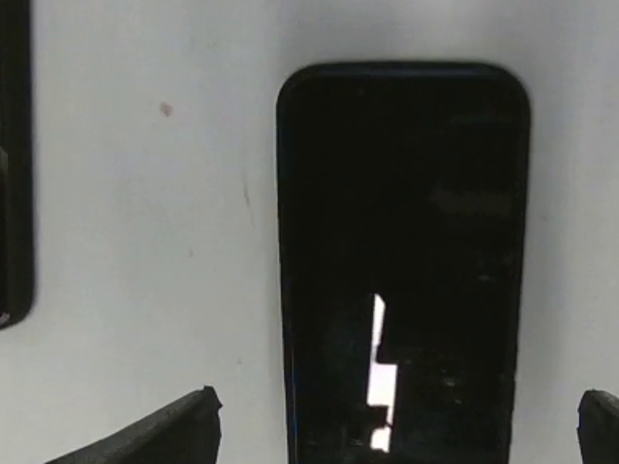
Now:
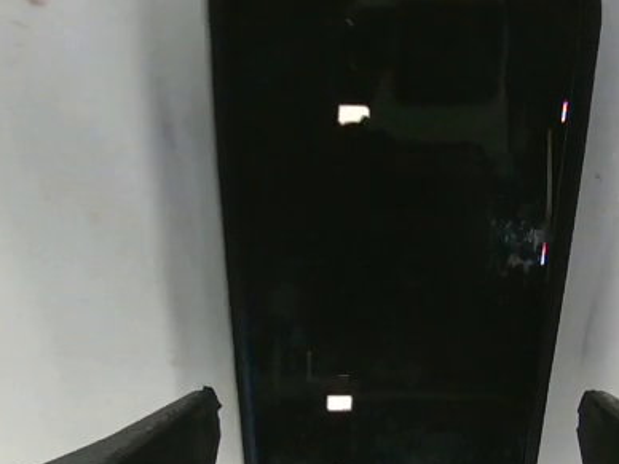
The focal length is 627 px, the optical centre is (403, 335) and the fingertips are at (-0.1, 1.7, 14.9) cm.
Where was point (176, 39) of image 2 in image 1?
[255, 133]
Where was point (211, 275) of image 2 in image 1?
[270, 296]
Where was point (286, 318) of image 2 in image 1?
[322, 324]
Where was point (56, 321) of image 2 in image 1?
[157, 332]
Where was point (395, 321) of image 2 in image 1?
[400, 324]
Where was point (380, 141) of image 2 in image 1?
[396, 199]
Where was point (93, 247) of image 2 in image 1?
[189, 276]
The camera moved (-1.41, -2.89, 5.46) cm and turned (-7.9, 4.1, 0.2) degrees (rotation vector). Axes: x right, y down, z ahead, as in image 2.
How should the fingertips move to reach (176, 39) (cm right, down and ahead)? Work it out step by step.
In image 1: (255, 133)
Lens distortion: small
With the camera's turn undone = (255, 133) rotated by (7.9, -4.1, -0.2) degrees = (196, 28)
Parallax in x = 196 - 176 = 20 px
Pixels from centre = 196 - 403 = -207 px
Depth = (focal length * move right - pixels from centre * move ahead) / parallax = (627 * (-1.41) - (-207) * 5.46) / 20 = (-884.07 - (-1130.22)) / 20 = 246.15 / 20 = 12.3 cm
Right of the camera = (x - centre x) * depth / focal length = (176 - 403) * 12.3 / 627 = -4.5 cm
Down from the camera = (y - centre y) * depth / focal length = (39 - 335) * 12.3 / 627 = -5.8 cm
From the fingertips = (right, down, depth) - fingertips = (-4.5, -5.8, 12.3) - (-0.1, 1.7, 14.9) = (-4.4, -7.5, -2.6) cm
Would the fingertips close on that exact spot? no
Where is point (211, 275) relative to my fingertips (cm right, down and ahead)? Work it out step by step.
In image 1: (270, 296)
Lens distortion: small
With the camera's turn undone = (270, 296) rotated by (7.9, -4.1, -0.2) degrees = (219, 207)
Parallax in y = 207 - 275 = -68 px
Pixels from centre = 207 - 335 = -128 px
Depth = (focal length * move down - pixels from centre * move ahead) / parallax = (627 * (-2.89) - (-128) * 5.46) / (-68) = (-1812.03 - (-698.88)) / (-68) = -1113.15 / (-68) = 16.4 cm
Right of the camera = (x - centre x) * depth / focal length = (211 - 403) * 16.4 / 627 = -5.0 cm
Down from the camera = (y - centre y) * depth / focal length = (275 - 335) * 16.4 / 627 = -1.6 cm
From the fingertips = (right, down, depth) - fingertips = (-5.0, -1.6, 16.4) - (-0.1, 1.7, 14.9) = (-4.9, -3.3, 1.5) cm
Would the fingertips close on that exact spot? no
